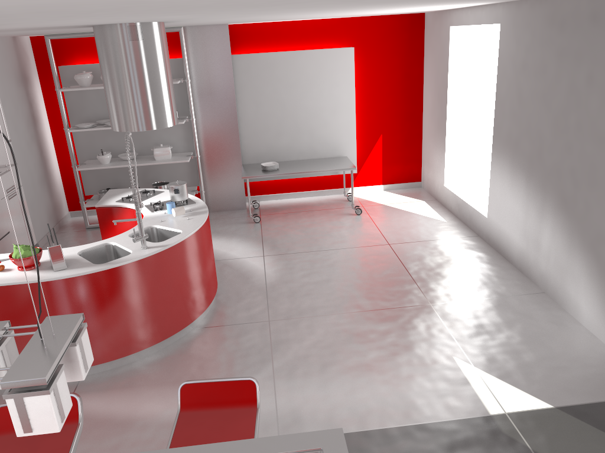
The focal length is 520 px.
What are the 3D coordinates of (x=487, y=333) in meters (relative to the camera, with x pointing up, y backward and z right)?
(-0.89, -4.35, 1.54)

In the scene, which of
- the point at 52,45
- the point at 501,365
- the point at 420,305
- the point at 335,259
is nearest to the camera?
the point at 501,365

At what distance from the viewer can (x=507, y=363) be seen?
13.0 ft

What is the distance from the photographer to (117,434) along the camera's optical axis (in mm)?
3479

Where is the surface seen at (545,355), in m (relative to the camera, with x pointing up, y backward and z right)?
(-0.99, -4.02, 1.86)

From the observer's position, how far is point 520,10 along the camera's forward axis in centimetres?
492

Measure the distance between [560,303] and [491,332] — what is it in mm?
834

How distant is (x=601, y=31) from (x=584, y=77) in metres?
0.36

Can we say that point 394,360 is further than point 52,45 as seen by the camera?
No

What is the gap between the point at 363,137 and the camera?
804cm

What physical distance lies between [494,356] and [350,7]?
298 centimetres

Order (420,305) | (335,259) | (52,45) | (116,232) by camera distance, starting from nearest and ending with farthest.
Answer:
(420,305) → (116,232) → (335,259) → (52,45)

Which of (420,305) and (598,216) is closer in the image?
(598,216)

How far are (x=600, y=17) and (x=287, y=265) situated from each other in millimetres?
3678

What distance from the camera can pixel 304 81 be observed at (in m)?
7.37

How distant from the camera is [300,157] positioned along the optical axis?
25.4ft

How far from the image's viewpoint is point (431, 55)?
743cm

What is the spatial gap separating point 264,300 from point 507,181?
2.81 m

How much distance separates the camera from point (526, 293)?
4.95 meters

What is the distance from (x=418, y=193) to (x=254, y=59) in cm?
316

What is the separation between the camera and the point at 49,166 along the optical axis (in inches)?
291

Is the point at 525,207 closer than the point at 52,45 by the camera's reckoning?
Yes

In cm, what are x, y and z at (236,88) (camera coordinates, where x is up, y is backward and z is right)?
(193, -731, -92)
